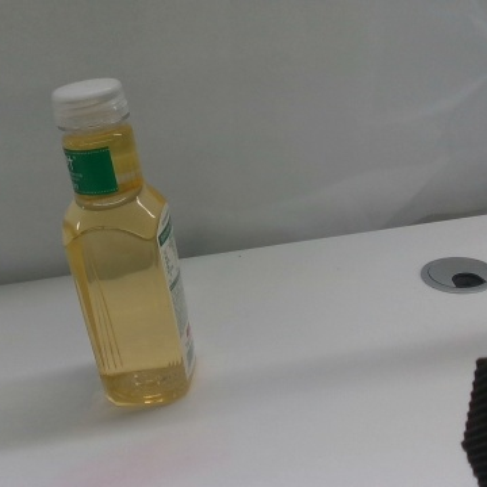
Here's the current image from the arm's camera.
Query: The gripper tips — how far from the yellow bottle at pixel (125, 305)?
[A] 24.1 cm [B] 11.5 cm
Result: A
